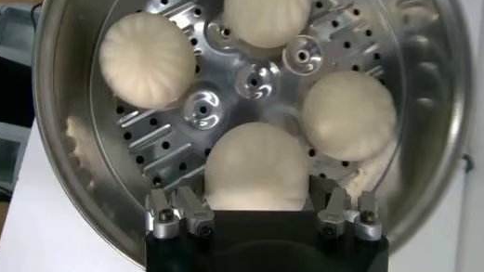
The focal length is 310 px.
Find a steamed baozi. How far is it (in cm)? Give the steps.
Pixel: (255, 167)
Opposite edges: (206, 166), (308, 166)
Apparent span = 308 - 206 = 102 px
Actual span: about 7.7 cm
Distance from the camera = focal length * actual span / apparent span = 310 * 7.7 / 102 = 23.4 cm
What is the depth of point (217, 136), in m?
0.265
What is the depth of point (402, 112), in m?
0.265
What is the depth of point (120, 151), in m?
0.257
